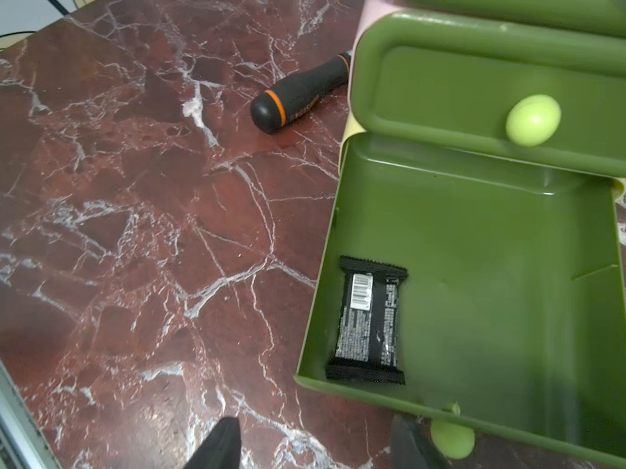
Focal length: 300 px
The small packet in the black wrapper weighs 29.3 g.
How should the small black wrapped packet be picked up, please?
Gently by its sides, without crushing it
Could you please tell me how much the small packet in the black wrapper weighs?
29.3 g
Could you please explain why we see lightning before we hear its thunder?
Light travels much faster through air than sound does.
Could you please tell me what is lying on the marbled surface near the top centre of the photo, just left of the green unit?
It is a tool with a black handle and an orange ring, probably a screwdriver.
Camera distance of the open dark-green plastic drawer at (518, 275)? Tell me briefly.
24.5 centimetres, roughly.
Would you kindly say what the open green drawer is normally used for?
Storing small items
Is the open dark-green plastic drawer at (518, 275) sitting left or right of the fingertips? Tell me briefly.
Easy: right.
